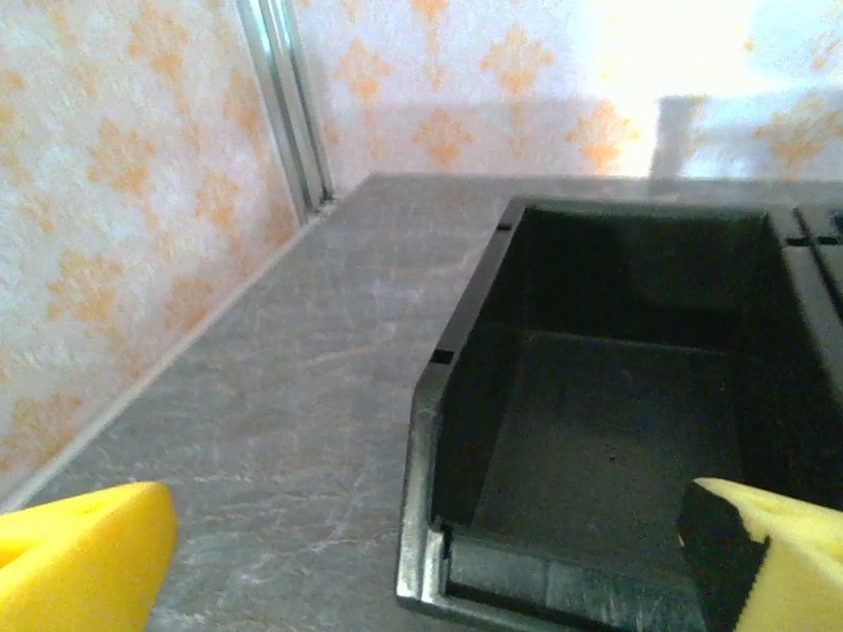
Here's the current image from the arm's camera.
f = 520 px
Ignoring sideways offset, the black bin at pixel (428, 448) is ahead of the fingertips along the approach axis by 5.2 cm.
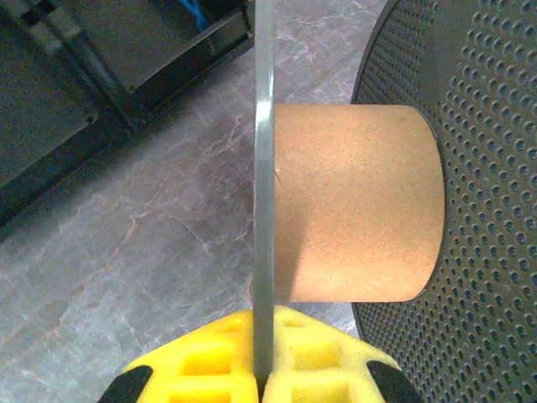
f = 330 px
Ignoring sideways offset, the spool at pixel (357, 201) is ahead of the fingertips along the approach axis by 3.7 cm.
